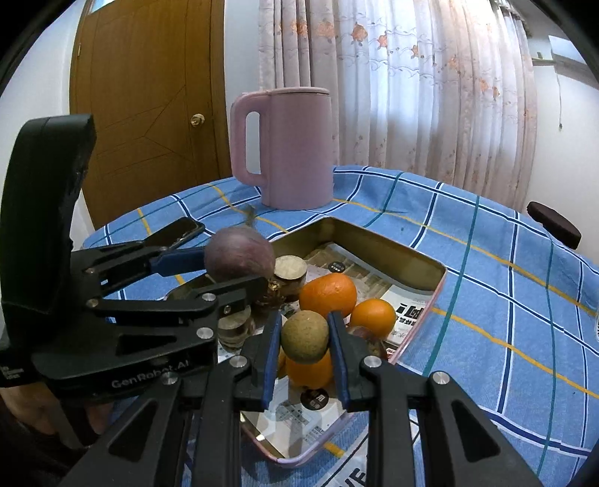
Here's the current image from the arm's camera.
Query: How long would a straight line from the small tan round fruit at column 305, row 337 to the surface at column 124, row 308 be?
A) 4.7 in
B) 2.3 in
C) 3.3 in
Result: C) 3.3 in
Query: How far is the surface at column 402, row 224 to the surface at column 197, row 226?
A) 26.8 in
B) 56.5 in
C) 6.1 in
D) 12.8 in
Result: D) 12.8 in
Query: So how far away from us is the small tan round fruit at column 305, row 337 in this picture?
A) 3.9 in
B) 1.5 in
C) 2.4 in
D) 0.9 in
Result: A) 3.9 in
